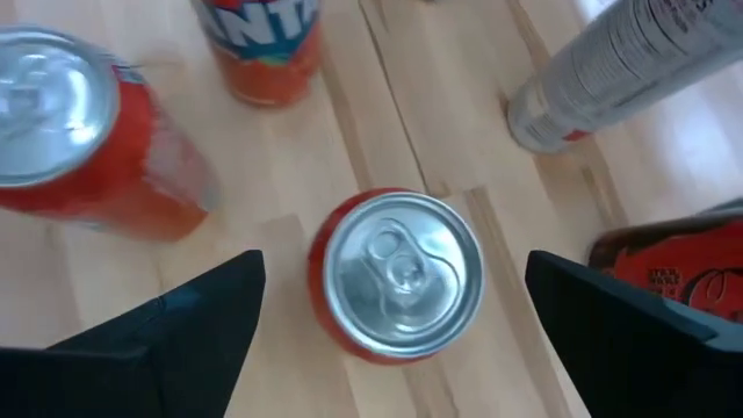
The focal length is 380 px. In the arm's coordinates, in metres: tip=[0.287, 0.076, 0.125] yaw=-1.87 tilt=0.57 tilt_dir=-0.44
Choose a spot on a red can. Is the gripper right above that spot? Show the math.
Red can: pixel (398, 275)
Where the gripper would land: (397, 271)
Error right in the picture ≈ 0.000 m
Error up in the picture ≈ -0.001 m
Picture right, in the arm's axes = (cos(yaw), sin(yaw)) = (cos(-1.87), sin(-1.87)) = (-0.295, -0.956)
Picture up, in the arm's axes = (-sin(yaw), cos(yaw)) = (0.956, -0.295)
Move = error right × picture right + error up × picture up = 0.000 × (-0.295, -0.956) + (-0.001) × (0.956, -0.295) = (-0.001, 0.000) m
Target = tip + move = (0.287, 0.076) + (-0.001, 0.000) = (0.286, 0.076) m
Distance to move = √((-0.001)² + 0.000²) = 0.001 m
Lined up (within 0.02 m)? 0.001 < 0.02, so yes
